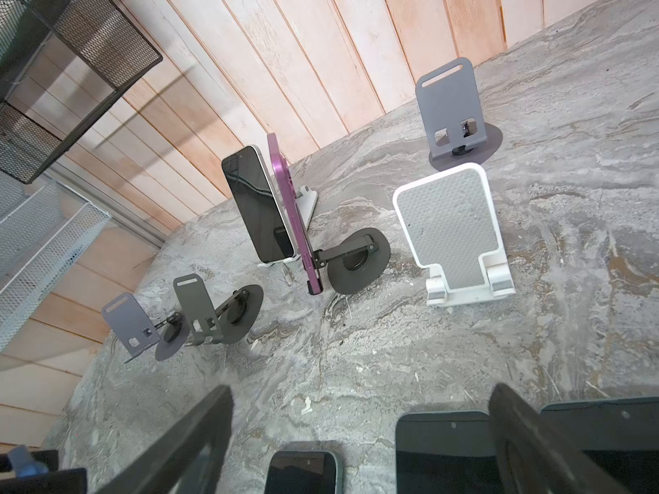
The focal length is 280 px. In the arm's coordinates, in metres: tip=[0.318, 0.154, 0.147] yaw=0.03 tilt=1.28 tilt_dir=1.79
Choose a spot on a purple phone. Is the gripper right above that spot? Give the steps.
Purple phone: at (278, 161)
Spot straight below the gripper: (460, 453)
Error right in the picture: about -0.056 m
Error up in the picture: about 0.158 m
Picture right, in the arm's axes = (cos(yaw), sin(yaw)) = (cos(0.03), sin(0.03)) = (1.000, 0.030)
Picture up, in the arm's axes = (-sin(yaw), cos(yaw)) = (-0.030, 1.000)
Move = error right * picture right + error up * picture up = -0.056 * (1.000, 0.030) + 0.158 * (-0.030, 1.000) = (-0.061, 0.156) m
New position = tip + move = (0.318, 0.154) + (-0.061, 0.156) = (0.257, 0.310) m
Length of the move = sqrt((-0.061)^2 + 0.156^2) = 0.168 m
Lined up (within 0.02 m)? 0.168 >= 0.02, so no
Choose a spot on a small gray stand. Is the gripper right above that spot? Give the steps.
Small gray stand: at (465, 139)
Spot straight below the gripper: (460, 453)
Error right in the picture: about 0.078 m
Error up in the picture: about 0.249 m
Picture right, in the arm's axes = (cos(yaw), sin(yaw)) = (cos(0.03), sin(0.03)) = (1.000, 0.030)
Picture up, in the arm's axes = (-sin(yaw), cos(yaw)) = (-0.030, 1.000)
Move = error right * picture right + error up * picture up = 0.078 * (1.000, 0.030) + 0.249 * (-0.030, 1.000) = (0.071, 0.251) m
New position = tip + move = (0.318, 0.154) + (0.071, 0.251) = (0.389, 0.405) m
Length of the move = sqrt(0.071^2 + 0.251^2) = 0.261 m
Lined up (within 0.02 m)? 0.261 >= 0.02, so no
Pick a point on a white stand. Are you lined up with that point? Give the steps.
White stand: at (306, 196)
Spot straight below the gripper: (460, 453)
Error right in the picture: about -0.166 m
Error up in the picture: about 0.338 m
Picture right, in the arm's axes = (cos(yaw), sin(yaw)) = (cos(0.03), sin(0.03)) = (1.000, 0.030)
Picture up, in the arm's axes = (-sin(yaw), cos(yaw)) = (-0.030, 1.000)
Move = error right * picture right + error up * picture up = -0.166 * (1.000, 0.030) + 0.338 * (-0.030, 1.000) = (-0.176, 0.333) m
New position = tip + move = (0.318, 0.154) + (-0.176, 0.333) = (0.142, 0.487) m
Length of the move = sqrt((-0.176)^2 + 0.333^2) = 0.377 m
Lined up (within 0.02 m)? 0.377 >= 0.02, so no
